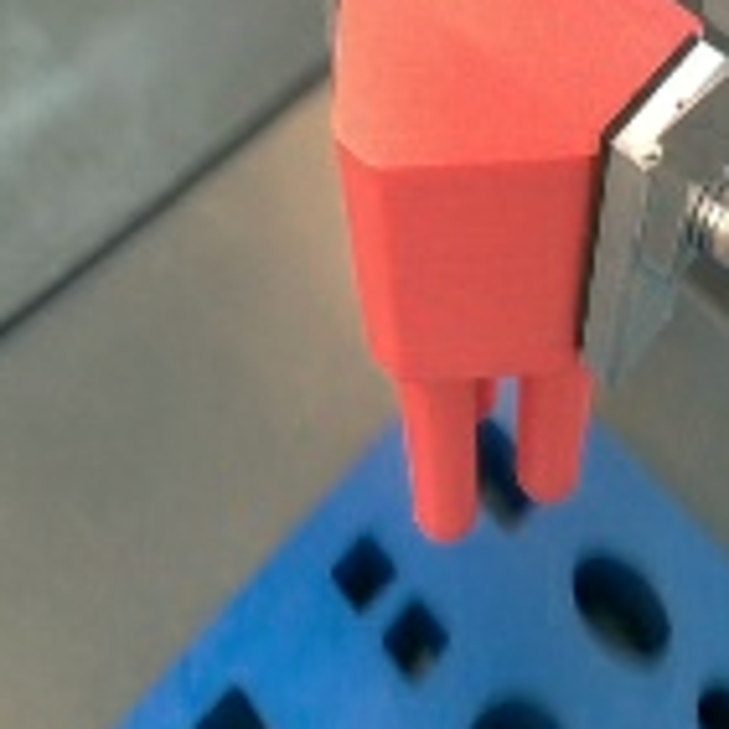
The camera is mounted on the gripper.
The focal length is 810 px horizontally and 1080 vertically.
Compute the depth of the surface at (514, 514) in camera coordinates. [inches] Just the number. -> 15.4
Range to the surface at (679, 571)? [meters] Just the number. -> 0.324
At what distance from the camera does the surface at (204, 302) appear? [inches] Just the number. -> 19.4
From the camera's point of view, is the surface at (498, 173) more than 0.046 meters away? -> Yes
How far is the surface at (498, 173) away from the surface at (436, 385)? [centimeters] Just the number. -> 4.3
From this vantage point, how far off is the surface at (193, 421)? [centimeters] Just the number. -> 45.5
